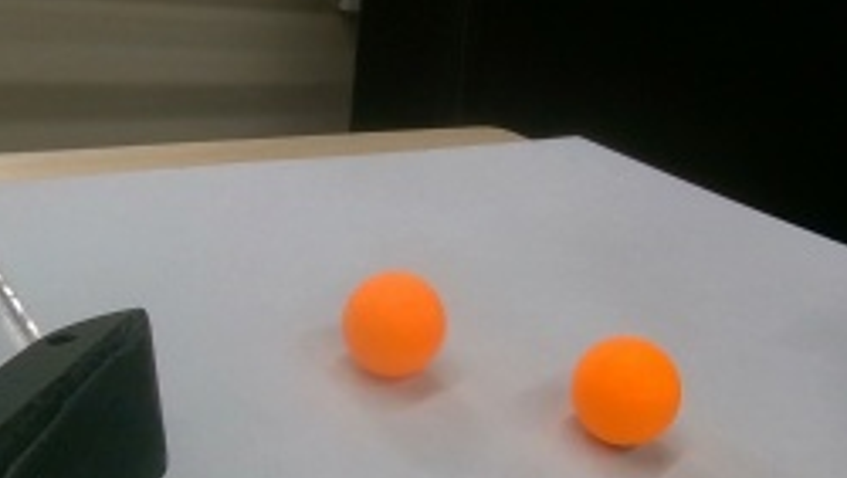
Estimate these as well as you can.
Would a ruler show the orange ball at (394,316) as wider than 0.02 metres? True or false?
true
